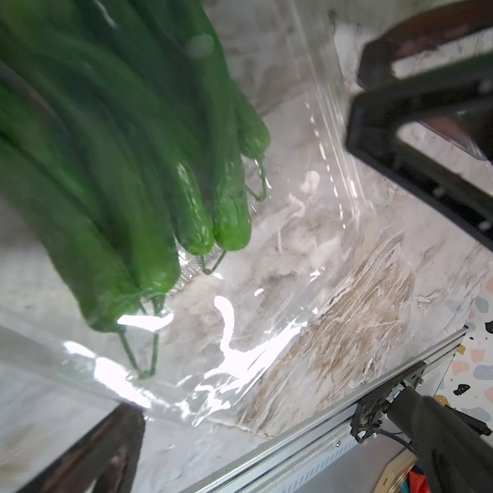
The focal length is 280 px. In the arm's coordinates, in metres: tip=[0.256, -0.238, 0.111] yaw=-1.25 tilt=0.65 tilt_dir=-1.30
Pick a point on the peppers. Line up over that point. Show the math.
Peppers: pixel (129, 171)
Where the gripper would land: (180, 280)
Gap right in the picture ≈ -0.017 m
Gap up in the picture ≈ 0.067 m
Picture right, in the arm's axes = (cos(yaw), sin(yaw)) = (cos(-1.25), sin(-1.25)) = (0.315, -0.949)
Picture up, in the arm's axes = (-sin(yaw), cos(yaw)) = (0.949, 0.315)
Move = gap right × picture right + gap up × picture up = -0.017 × (0.315, -0.949) + 0.067 × (0.949, 0.315) = (0.058, 0.037) m
Goal = tip + move = (0.256, -0.238) + (0.058, 0.037) = (0.314, -0.201) m
Length of the move = √(0.058² + 0.037²) = 0.069 m
Lined up before the move (within 0.02 m)? 0.069 ≥ 0.02, so no
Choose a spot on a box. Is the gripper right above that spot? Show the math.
Box: pixel (274, 298)
Where the gripper would land: (180, 280)
Gap right in the picture ≈ 0.067 m
Gap up in the picture ≈ -0.043 m
Picture right, in the arm's axes = (cos(yaw), sin(yaw)) = (cos(-1.25), sin(-1.25)) = (0.315, -0.949)
Picture up, in the arm's axes = (-sin(yaw), cos(yaw)) = (0.949, 0.315)
Move = gap right × picture right + gap up × picture up = 0.067 × (0.315, -0.949) + (-0.043) × (0.949, 0.315) = (-0.020, -0.077) m
Goal = tip + move = (0.256, -0.238) + (-0.020, -0.077) = (0.236, -0.315) m
Length of the move = √((-0.020)² + (-0.077)²) = 0.080 m
Lined up (within 0.02 m)? 0.080 ≥ 0.02, so no
